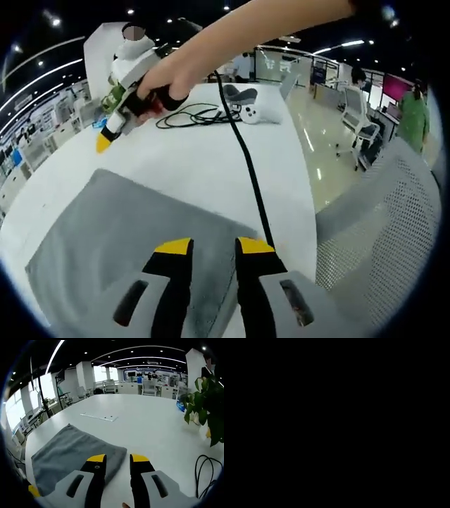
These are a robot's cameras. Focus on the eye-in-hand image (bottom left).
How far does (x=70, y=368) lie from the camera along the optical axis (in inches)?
131.18

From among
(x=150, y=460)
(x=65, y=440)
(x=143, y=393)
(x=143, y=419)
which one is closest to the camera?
(x=150, y=460)

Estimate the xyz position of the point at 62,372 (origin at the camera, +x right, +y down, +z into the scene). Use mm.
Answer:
(-1349, -1232, 1181)

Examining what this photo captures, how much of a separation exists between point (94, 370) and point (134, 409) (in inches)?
226.97

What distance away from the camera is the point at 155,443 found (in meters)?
0.215

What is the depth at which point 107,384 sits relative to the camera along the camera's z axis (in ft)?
8.967

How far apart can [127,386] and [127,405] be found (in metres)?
2.218

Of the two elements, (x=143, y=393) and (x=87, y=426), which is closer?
(x=87, y=426)

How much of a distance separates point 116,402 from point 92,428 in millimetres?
375

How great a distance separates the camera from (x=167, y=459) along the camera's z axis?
0.509ft

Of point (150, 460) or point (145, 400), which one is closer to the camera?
point (150, 460)

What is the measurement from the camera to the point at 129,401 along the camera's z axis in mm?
604

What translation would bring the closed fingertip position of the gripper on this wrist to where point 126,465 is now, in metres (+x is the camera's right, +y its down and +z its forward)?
(0.015, 0.060, 0.045)

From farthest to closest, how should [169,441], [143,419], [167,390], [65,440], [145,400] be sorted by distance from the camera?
[167,390] → [145,400] → [143,419] → [65,440] → [169,441]

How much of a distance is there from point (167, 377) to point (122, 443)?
3609mm

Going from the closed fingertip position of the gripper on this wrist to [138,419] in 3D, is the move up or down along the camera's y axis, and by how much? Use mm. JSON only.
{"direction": "up", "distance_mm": 67}

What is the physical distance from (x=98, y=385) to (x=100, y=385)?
0.111 meters

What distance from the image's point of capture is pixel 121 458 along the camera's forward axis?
0.191m

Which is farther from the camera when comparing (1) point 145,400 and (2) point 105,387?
(2) point 105,387

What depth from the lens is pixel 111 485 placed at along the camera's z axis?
127 mm

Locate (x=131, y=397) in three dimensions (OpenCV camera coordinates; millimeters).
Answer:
(162, -244, 714)

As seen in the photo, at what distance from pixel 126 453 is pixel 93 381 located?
4.933m

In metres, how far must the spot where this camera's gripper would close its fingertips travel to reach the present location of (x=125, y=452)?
0.089

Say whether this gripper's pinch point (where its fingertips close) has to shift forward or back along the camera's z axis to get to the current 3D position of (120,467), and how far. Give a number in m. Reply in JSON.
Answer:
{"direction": "forward", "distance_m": 0.041}

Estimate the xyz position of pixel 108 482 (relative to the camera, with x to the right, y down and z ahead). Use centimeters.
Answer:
(-1.9, 14.6, 13.4)

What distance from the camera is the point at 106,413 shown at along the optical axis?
0.453m

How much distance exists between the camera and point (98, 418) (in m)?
0.415
